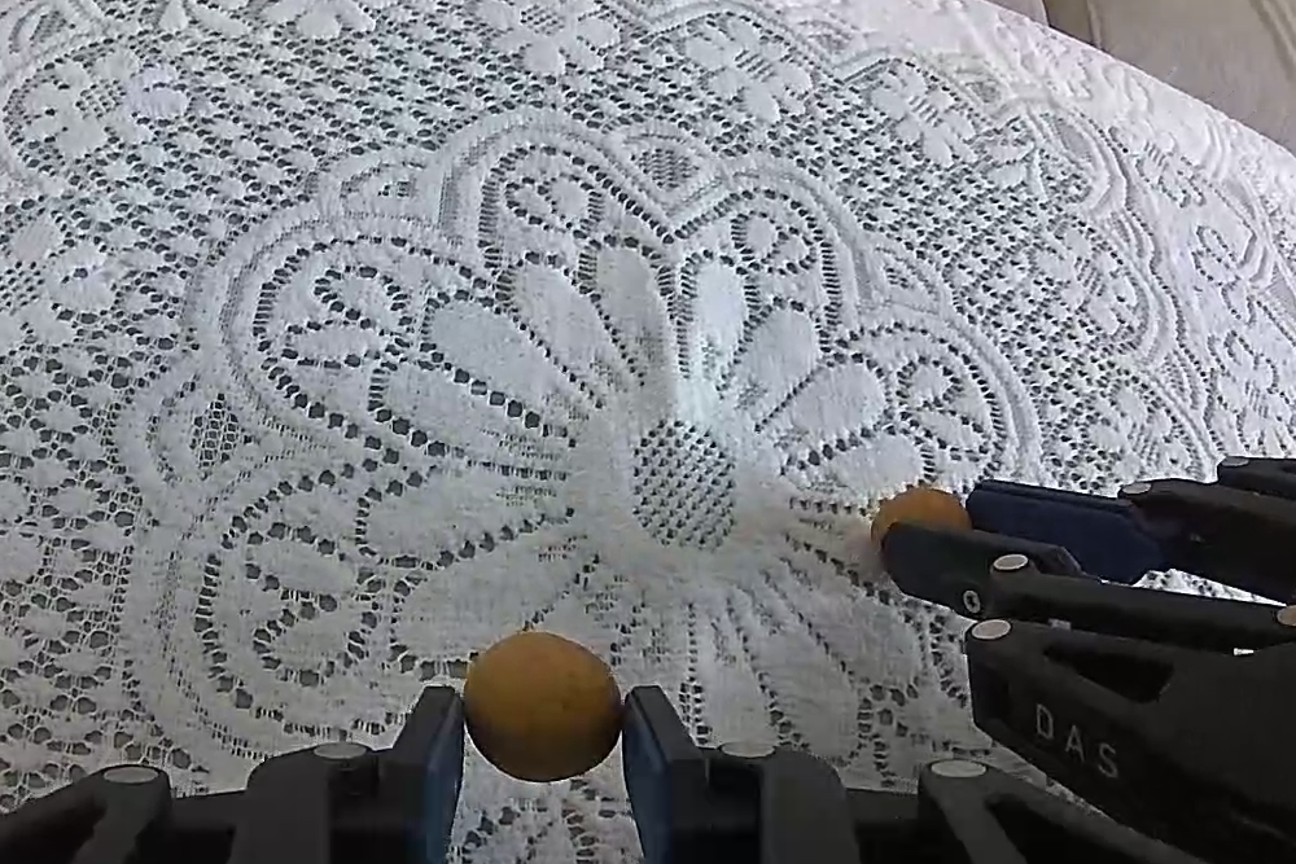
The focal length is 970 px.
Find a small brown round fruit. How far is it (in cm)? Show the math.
Position in the image: (537, 694)
Edge pixels: (541, 632), (541, 781)
Apparent span = 781 − 632 = 149 px
True span ≈ 2.4 cm
Distance = focal length × true span / apparent span = 970 × 2.4 / 149 = 15.6 cm
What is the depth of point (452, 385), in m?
0.234
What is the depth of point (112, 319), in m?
0.221
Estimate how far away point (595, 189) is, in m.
0.275
